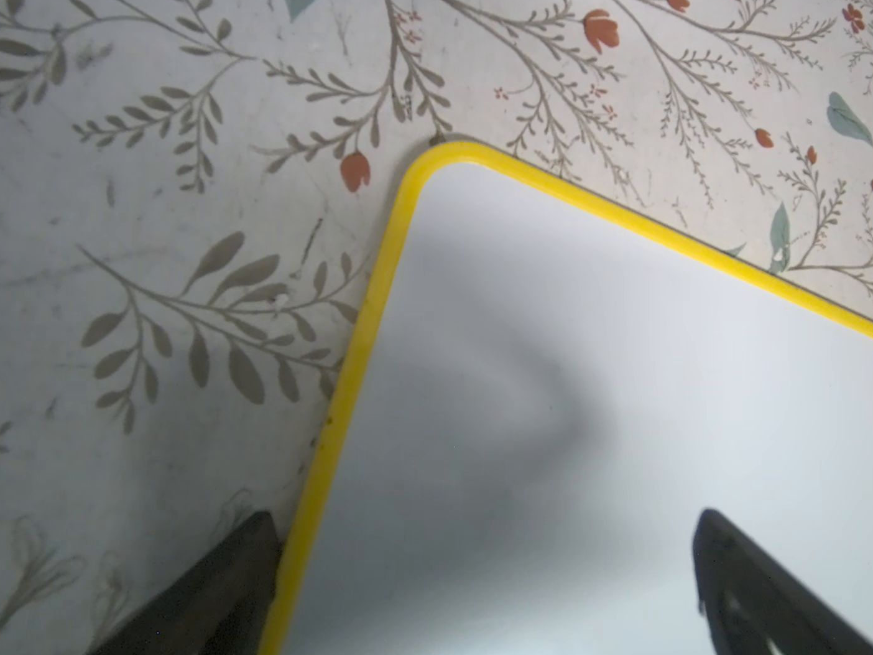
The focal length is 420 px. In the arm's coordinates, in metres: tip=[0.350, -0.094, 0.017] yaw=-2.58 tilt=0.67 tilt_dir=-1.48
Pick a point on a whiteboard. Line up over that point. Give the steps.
Whiteboard: at (597, 382)
Spot straight below the gripper: (460, 504)
Error right in the image: about 0.045 m
Error up in the image: about 0.030 m
Image right, in the arm's axes = (cos(yaw), sin(yaw)) = (cos(-2.58), sin(-2.58)) = (-0.846, -0.533)
Image up, in the arm's axes = (-sin(yaw), cos(yaw)) = (0.533, -0.846)
Move = error right * image right + error up * image up = 0.045 * (-0.846, -0.533) + 0.030 * (0.533, -0.846) = (-0.022, -0.049) m
New position = tip + move = (0.350, -0.094) + (-0.022, -0.049) = (0.328, -0.143) m
Distance to move = sqrt((-0.022)^2 + (-0.049)^2) = 0.054 m
Lined up before the move (within 0.02 m)? 0.054 >= 0.02, so no
